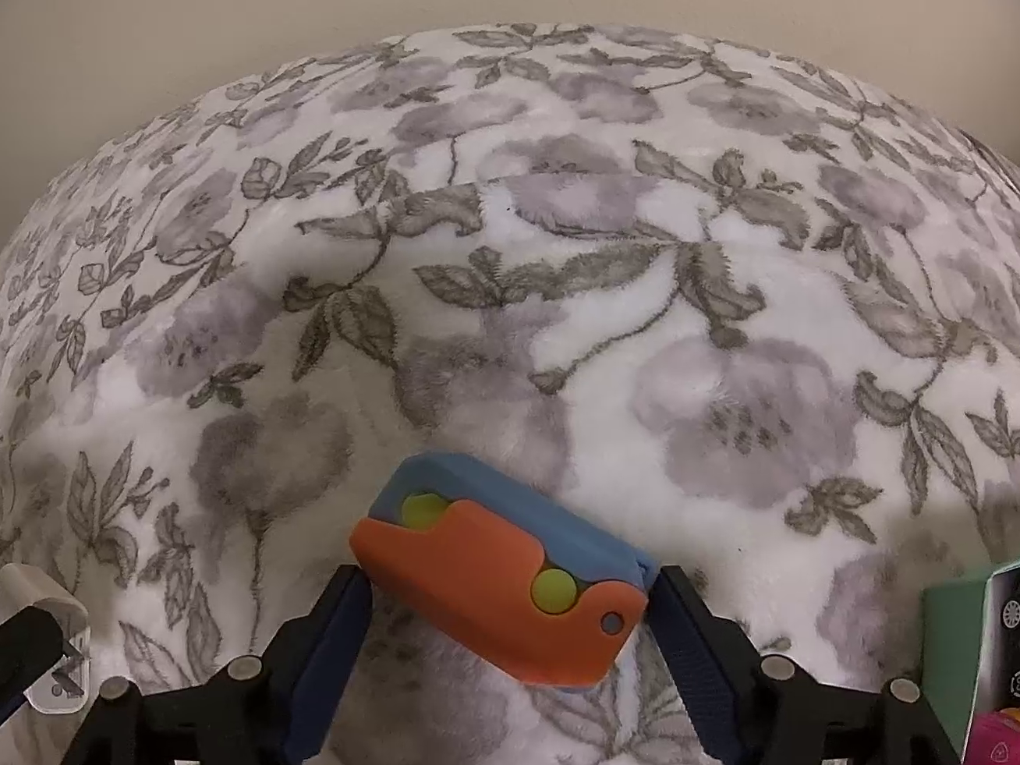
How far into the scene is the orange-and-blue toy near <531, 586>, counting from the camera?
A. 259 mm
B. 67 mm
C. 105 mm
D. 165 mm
C
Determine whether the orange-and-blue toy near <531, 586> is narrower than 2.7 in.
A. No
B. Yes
B
